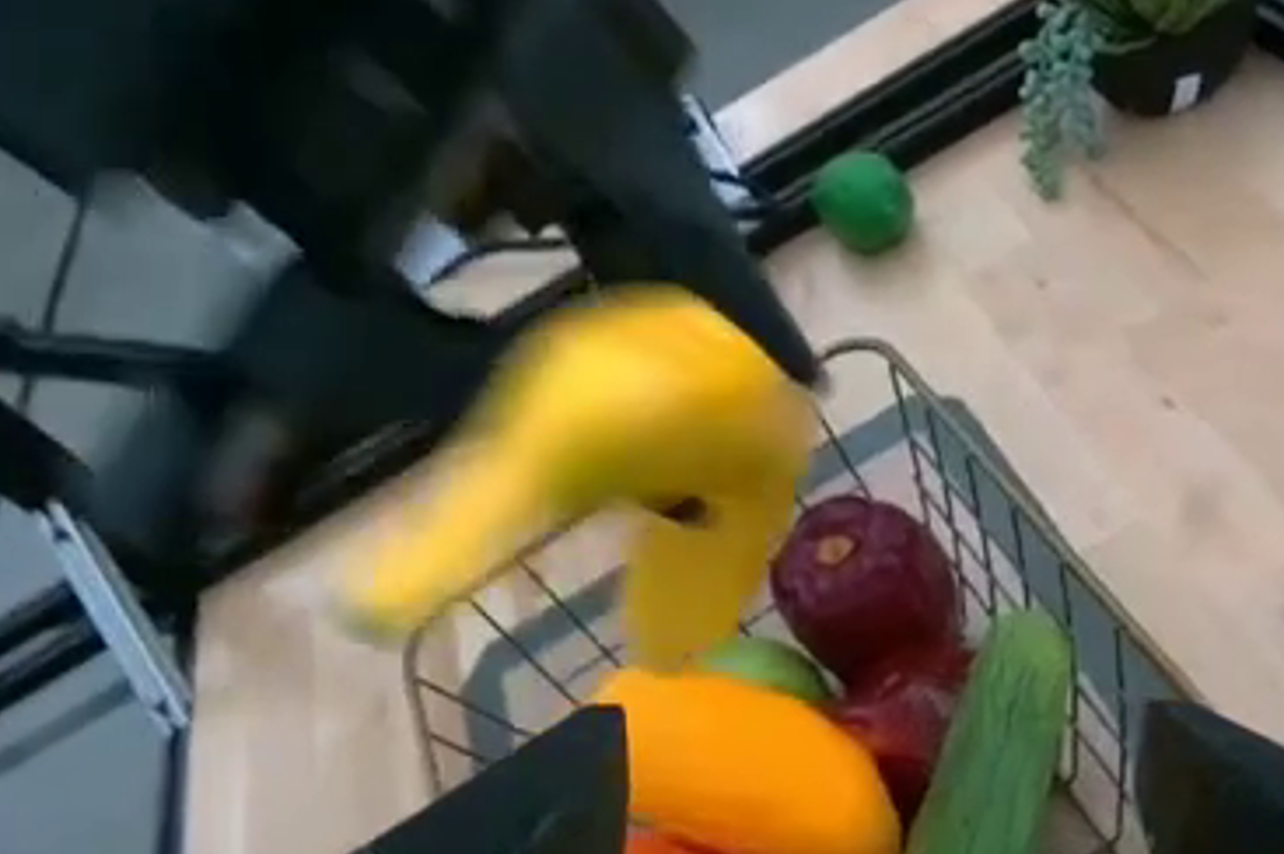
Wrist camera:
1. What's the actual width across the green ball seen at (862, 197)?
I'd put it at 2.0 in.
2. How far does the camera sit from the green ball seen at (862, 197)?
Around 24.5 in.
